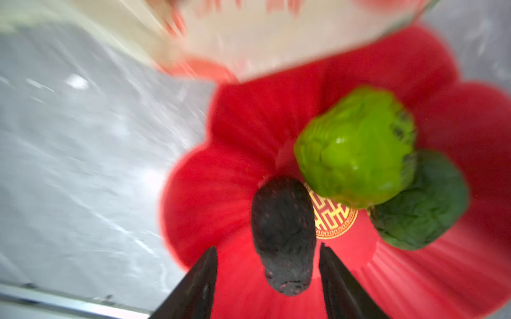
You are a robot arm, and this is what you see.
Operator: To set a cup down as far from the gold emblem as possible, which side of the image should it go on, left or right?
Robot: left
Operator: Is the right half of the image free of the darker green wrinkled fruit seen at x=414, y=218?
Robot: no
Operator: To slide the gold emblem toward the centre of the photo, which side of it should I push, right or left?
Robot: right
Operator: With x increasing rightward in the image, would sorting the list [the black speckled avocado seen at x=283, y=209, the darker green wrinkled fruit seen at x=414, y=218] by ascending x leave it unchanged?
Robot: yes
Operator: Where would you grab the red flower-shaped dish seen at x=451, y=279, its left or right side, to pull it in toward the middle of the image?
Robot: left
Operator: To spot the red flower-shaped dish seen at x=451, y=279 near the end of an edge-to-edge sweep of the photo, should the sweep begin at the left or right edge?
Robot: left
